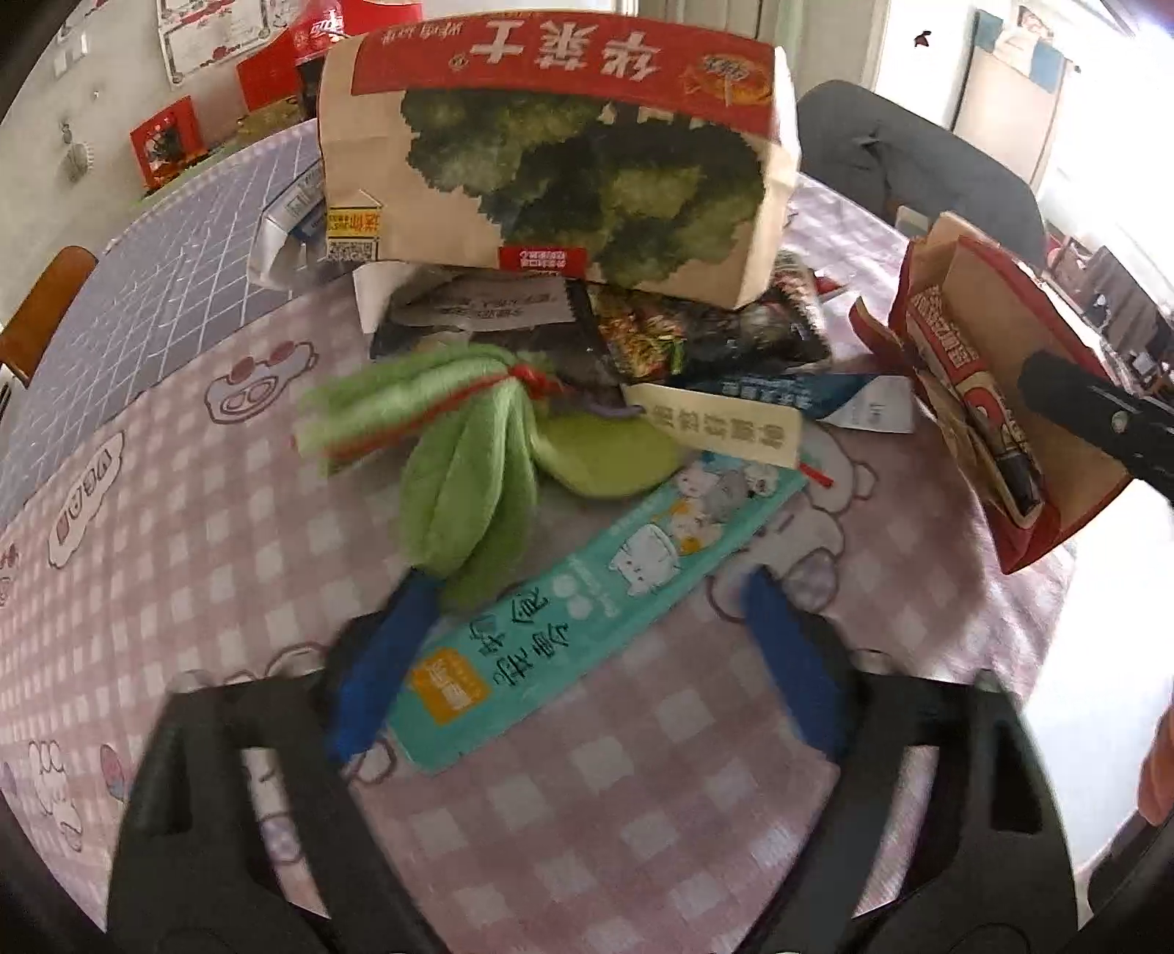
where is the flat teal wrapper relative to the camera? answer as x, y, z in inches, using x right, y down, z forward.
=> 0.0, 1.6, 4.6
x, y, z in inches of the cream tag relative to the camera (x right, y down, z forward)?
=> 1.5, -0.3, 5.5
